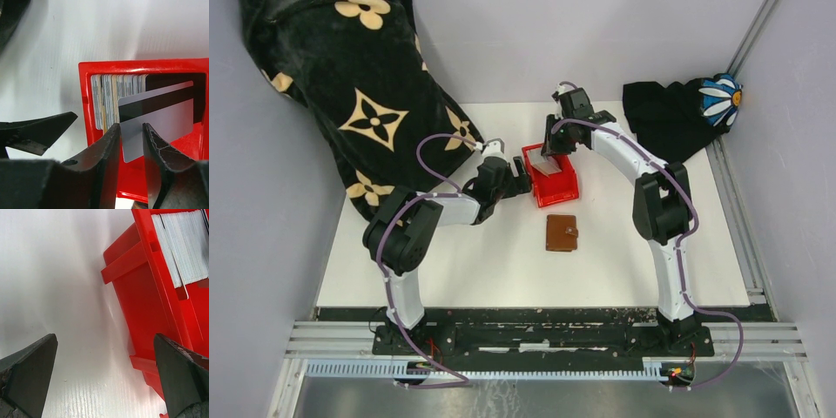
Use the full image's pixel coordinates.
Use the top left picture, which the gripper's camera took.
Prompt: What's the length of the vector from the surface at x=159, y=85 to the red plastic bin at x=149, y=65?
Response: 1.7 centimeters

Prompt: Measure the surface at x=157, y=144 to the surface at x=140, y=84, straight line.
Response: 6.9 centimeters

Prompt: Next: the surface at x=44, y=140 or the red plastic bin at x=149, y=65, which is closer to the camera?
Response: The red plastic bin at x=149, y=65

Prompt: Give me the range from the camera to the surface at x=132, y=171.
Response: 24.7 centimeters

